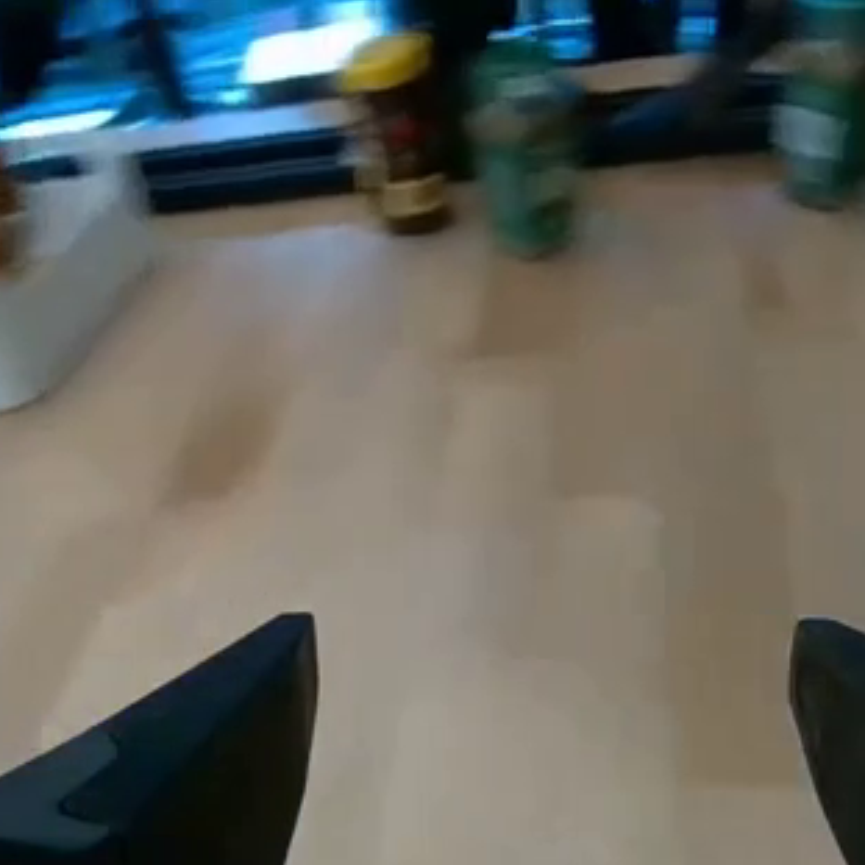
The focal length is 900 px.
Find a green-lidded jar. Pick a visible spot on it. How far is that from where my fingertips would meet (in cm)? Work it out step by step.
Where the fingertips would meet: at (533, 659), depth ≈ 11.0 cm
Green-lidded jar: at (527, 93), depth ≈ 45.9 cm
Forward = object depth - fingertip depth = 45.9 - 11.0 = 34.9 cm
Right of the fingertips ≈ 2.9 cm
Down from the fingertips ≈ -22.8 cm
Distance = √(forward² + right² + down²) = √(34.9² + 2.9² + (-22.8)²) = 41.8 cm
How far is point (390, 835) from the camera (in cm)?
29.0
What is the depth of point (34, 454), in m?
0.48
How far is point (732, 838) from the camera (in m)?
0.27
